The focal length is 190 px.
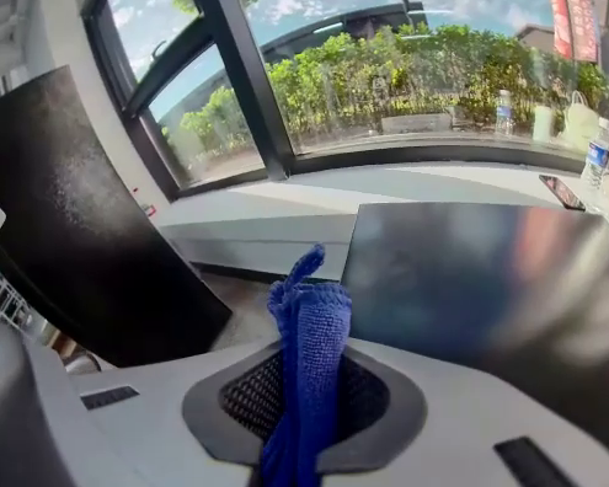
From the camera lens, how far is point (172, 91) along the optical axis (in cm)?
68.0

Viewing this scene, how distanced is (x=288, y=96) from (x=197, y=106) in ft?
1.61

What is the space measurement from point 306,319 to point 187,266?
0.66 meters

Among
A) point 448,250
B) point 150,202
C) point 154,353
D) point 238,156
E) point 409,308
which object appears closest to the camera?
point 409,308

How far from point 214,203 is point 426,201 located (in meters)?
0.80

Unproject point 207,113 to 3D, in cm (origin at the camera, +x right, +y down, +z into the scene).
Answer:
(-47.0, -62.4, 73.5)

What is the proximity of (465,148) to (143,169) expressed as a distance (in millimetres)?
1630

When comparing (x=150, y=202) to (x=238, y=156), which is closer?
(x=238, y=156)

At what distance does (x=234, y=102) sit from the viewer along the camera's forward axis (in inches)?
26.01

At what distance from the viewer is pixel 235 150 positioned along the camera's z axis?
83.5 centimetres

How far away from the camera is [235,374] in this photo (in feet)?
0.20

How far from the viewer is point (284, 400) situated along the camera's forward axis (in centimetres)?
8.4

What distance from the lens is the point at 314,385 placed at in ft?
0.24

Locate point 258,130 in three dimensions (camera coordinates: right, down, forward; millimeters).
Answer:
(-164, -402, 599)

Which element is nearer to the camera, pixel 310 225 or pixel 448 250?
pixel 448 250

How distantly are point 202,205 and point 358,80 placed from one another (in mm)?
828

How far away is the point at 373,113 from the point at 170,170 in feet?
4.20

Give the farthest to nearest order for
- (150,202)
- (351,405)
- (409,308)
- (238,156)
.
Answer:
(150,202) → (238,156) → (409,308) → (351,405)

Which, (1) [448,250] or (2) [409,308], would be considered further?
(1) [448,250]

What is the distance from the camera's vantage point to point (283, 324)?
87 millimetres

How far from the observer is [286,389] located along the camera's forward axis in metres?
0.08

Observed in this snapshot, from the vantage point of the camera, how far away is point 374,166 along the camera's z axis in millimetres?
583

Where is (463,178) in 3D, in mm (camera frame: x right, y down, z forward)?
(430, -177, 398)
